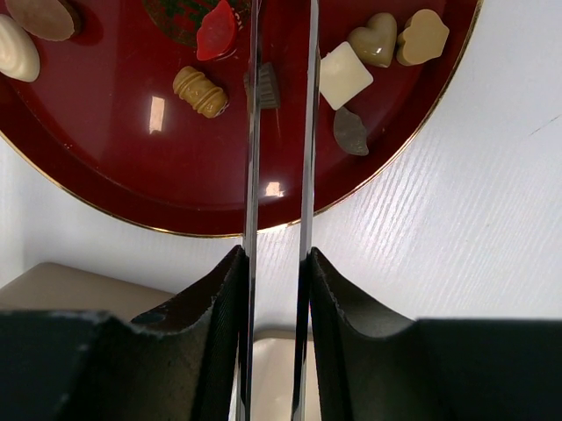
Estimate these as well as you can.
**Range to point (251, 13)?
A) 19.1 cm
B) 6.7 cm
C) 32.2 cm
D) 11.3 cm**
A

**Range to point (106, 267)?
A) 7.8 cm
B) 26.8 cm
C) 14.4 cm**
B

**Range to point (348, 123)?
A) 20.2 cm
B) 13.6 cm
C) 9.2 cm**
A

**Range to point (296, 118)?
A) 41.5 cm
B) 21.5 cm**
B

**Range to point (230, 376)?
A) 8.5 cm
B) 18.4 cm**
A

